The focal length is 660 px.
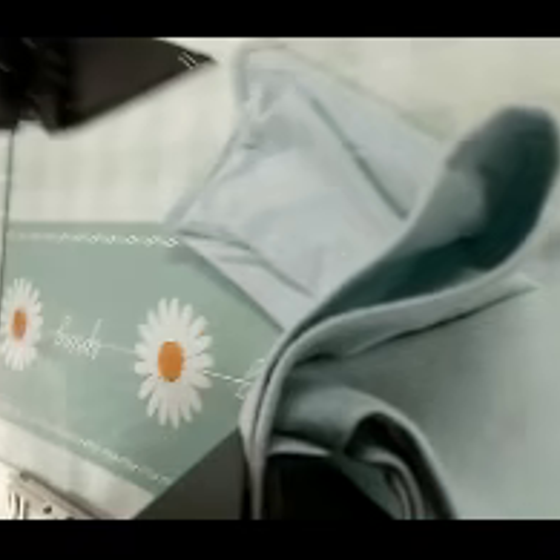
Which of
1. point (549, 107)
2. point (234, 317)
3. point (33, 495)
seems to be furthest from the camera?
point (33, 495)

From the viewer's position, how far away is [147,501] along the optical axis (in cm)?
63.6

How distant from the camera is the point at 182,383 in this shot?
0.609 meters

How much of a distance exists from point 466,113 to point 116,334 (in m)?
0.422

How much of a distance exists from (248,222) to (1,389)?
1.709 ft

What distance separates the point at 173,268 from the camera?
62.5 centimetres

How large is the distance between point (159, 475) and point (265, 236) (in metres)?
0.268

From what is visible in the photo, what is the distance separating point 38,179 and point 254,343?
0.440m

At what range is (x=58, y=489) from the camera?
29.54 inches

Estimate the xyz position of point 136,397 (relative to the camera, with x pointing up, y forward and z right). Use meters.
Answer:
(-0.120, 0.657, -0.146)

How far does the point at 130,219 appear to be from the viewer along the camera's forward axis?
2.236ft

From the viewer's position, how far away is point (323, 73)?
50.8 cm

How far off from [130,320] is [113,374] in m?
0.066

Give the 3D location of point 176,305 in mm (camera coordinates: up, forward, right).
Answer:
(-24, 619, -98)

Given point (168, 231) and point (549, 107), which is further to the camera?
point (168, 231)

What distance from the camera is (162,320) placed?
0.634 meters

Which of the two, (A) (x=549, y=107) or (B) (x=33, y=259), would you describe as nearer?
(A) (x=549, y=107)

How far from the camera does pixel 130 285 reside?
0.675m

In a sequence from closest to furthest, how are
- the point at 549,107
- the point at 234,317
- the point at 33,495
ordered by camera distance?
the point at 549,107 → the point at 234,317 → the point at 33,495

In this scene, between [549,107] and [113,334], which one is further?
[113,334]

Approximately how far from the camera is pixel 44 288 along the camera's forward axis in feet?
2.629

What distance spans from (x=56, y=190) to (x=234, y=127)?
1.051 feet

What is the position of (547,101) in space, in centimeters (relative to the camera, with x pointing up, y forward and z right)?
(10.3, 39.7, 15.5)
